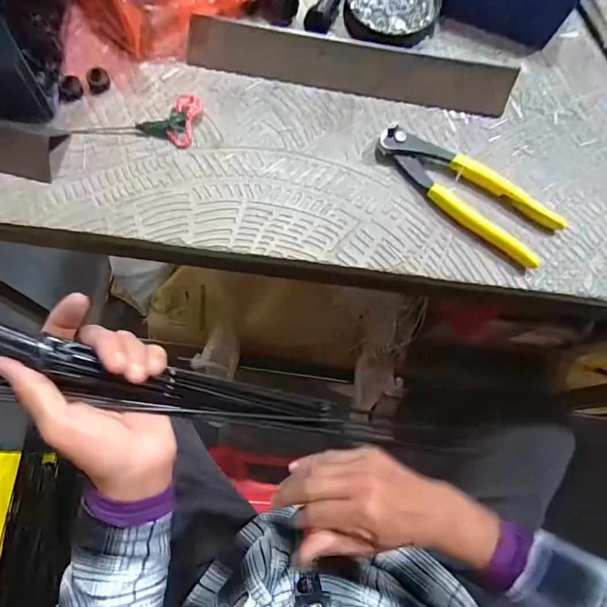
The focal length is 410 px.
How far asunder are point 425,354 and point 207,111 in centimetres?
85.5

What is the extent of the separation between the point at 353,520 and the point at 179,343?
0.849 m

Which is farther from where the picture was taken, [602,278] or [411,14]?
[411,14]

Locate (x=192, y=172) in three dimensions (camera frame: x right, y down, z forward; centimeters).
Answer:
(-10.0, -10.9, 36.7)

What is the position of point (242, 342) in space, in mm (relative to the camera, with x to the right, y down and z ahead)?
(-160, 106, 1009)

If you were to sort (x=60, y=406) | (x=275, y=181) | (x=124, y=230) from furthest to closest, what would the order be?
1. (x=275, y=181)
2. (x=124, y=230)
3. (x=60, y=406)

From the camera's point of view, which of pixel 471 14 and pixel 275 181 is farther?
pixel 471 14

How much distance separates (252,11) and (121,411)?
1.312 feet

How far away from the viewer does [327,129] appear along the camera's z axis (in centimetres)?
40.3

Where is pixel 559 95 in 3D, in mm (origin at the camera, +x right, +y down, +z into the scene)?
(229, -182, 450)

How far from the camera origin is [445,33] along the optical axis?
462 millimetres

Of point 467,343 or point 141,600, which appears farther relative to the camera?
point 467,343

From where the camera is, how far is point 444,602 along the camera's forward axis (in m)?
0.424

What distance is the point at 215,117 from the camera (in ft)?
1.280

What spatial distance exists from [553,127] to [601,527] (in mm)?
1648

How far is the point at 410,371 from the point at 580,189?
759mm

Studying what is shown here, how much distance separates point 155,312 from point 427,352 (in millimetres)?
706

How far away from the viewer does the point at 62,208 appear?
33.9 centimetres

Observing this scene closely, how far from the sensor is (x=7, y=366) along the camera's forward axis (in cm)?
20.9

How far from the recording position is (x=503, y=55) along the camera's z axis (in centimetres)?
45.8

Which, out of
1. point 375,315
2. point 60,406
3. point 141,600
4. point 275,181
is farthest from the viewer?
point 375,315

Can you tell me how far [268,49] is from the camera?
427 millimetres

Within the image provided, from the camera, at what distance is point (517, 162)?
416 millimetres
